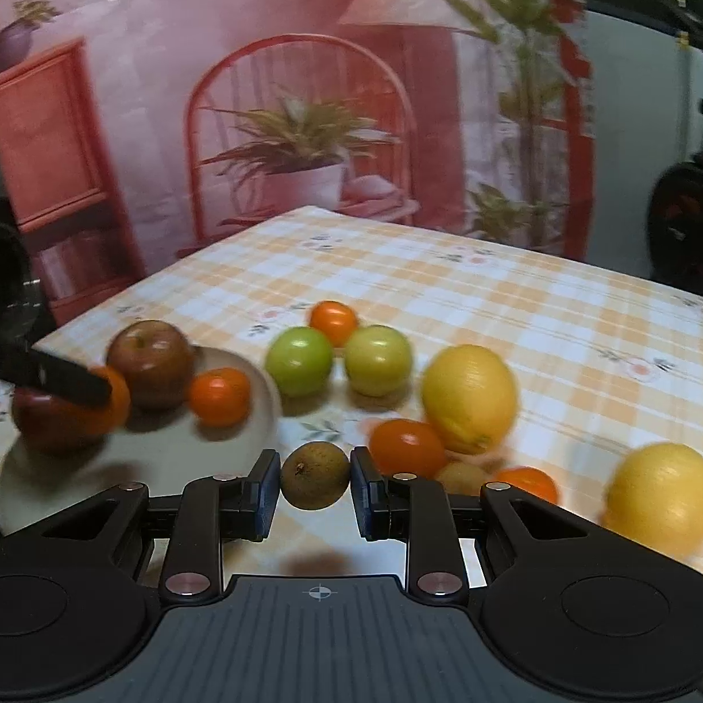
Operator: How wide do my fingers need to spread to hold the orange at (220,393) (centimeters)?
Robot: It's about 3.8 centimeters across.
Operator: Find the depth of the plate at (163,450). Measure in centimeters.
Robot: The depth is 25.9 centimeters.
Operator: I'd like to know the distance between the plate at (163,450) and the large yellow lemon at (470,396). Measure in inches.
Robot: That's roughly 7.4 inches.
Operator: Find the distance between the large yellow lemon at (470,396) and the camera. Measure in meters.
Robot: 0.203 meters, roughly.
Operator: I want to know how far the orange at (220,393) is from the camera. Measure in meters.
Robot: Maybe 0.254 meters.
